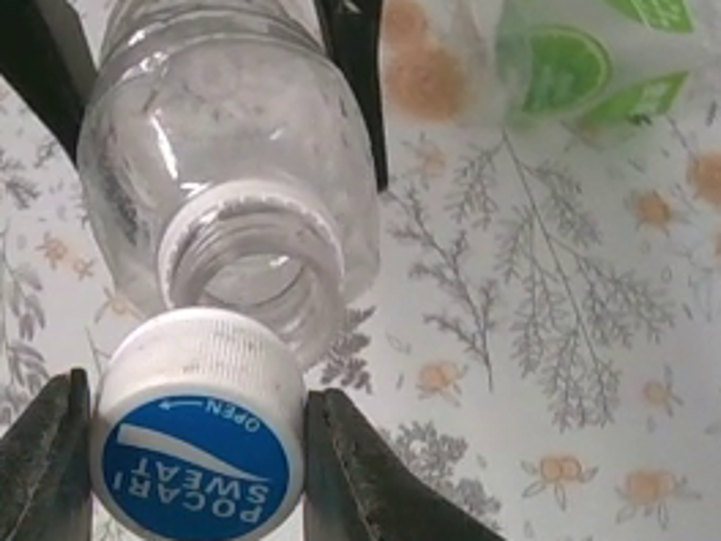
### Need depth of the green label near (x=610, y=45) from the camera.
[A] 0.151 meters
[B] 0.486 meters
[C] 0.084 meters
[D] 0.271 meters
[B]

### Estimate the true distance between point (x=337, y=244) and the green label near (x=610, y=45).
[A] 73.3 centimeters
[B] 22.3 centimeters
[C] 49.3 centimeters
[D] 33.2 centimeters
[D]

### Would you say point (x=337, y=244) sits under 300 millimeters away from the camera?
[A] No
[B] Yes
[B]

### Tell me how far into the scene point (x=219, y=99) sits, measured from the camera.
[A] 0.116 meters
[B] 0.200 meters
[B]

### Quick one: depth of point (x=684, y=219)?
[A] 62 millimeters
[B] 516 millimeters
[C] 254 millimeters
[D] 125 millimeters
[B]

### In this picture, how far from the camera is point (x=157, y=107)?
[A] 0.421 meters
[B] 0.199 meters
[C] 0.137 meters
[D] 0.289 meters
[B]

